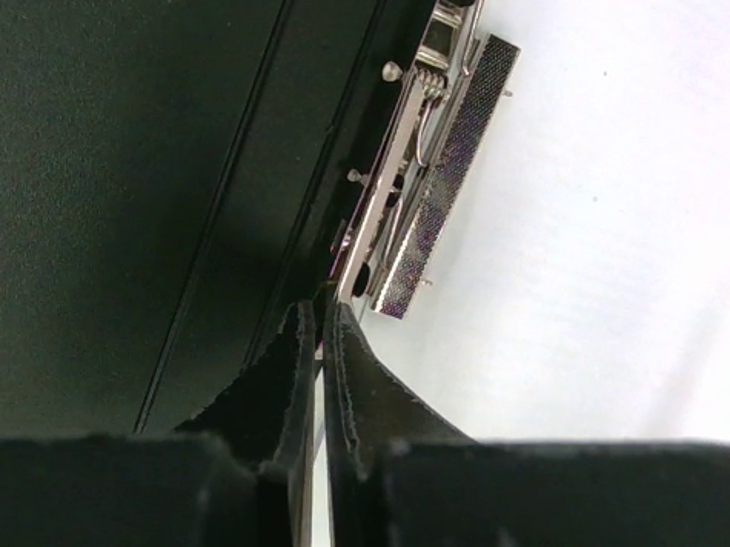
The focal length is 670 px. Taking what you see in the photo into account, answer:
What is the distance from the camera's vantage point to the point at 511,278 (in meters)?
0.178

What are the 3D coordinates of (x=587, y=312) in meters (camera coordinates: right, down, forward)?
(0.062, 0.011, 0.192)

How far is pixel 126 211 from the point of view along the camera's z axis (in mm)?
136

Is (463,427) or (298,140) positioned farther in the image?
(463,427)

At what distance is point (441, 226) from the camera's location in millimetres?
161

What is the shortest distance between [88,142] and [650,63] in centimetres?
14.0

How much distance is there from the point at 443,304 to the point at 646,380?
79mm

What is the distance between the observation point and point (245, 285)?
0.150 meters

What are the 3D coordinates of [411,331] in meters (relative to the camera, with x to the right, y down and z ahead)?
(0.011, 0.014, 0.171)

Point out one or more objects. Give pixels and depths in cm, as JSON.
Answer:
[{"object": "files", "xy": [676, 179], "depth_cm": 18.9}, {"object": "metal spine clip", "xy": [423, 179], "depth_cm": 15.6}]

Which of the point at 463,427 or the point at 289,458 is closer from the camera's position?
the point at 289,458

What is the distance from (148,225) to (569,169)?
10.7cm

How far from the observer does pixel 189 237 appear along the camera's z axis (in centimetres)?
14.2

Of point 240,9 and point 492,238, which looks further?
point 492,238

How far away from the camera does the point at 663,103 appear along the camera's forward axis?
0.180m

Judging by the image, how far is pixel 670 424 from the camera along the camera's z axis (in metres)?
0.219

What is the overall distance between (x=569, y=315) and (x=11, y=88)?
0.149m

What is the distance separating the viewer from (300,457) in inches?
2.66
